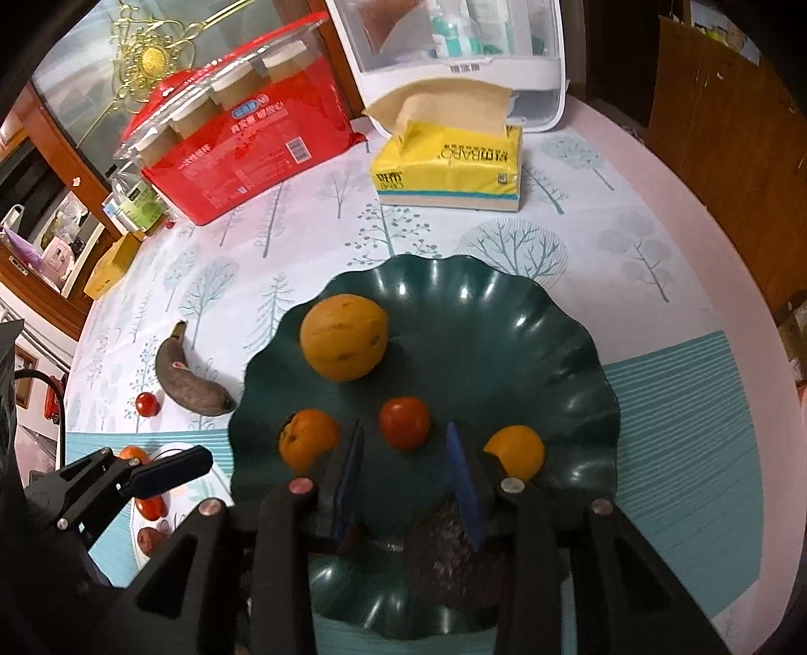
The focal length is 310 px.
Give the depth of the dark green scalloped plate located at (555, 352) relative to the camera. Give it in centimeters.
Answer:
16.0 cm.
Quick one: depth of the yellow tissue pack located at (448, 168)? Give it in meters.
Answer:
0.219 m.
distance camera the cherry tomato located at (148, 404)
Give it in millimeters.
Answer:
228 mm.
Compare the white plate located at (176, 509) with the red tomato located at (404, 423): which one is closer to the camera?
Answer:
The red tomato.
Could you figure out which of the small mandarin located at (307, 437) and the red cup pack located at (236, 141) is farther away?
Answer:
The red cup pack.
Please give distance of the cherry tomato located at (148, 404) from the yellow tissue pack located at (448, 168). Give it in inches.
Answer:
14.1 in.
